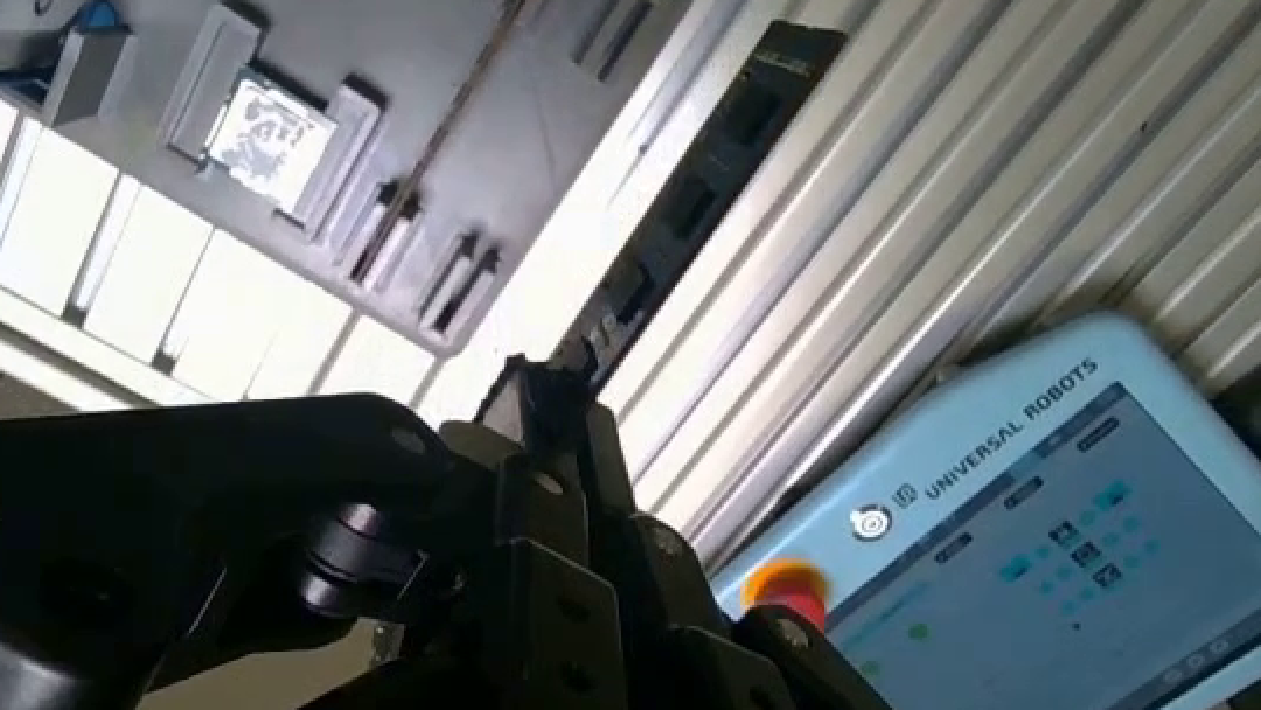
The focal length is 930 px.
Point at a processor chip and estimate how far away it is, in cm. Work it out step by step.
Position in the image: (269, 141)
Opposite edges: (220, 118), (318, 167)
Span in the image = sqrt((318 - 220)^2 + (167 - 118)^2) = 110 px
Real span: about 3.8 cm
Distance = focal length * real span / span in the image = 930 * 3.8 / 110 = 32.1 cm
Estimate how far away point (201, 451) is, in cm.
9.1
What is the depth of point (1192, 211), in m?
0.358
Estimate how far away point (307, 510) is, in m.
0.097
